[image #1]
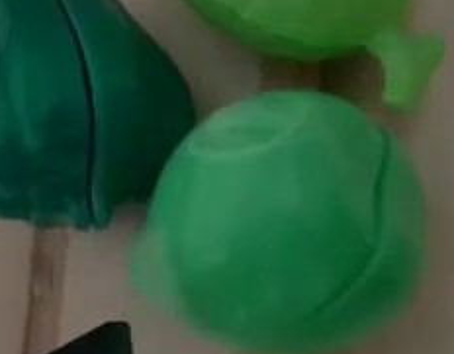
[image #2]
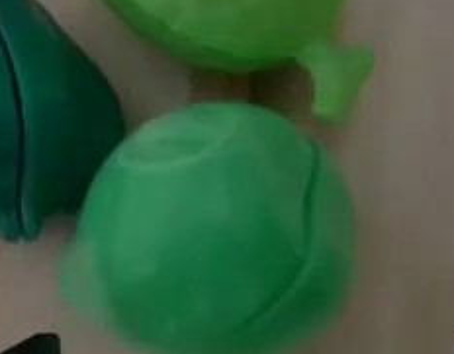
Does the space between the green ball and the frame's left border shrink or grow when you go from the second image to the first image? grow
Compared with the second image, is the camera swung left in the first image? yes
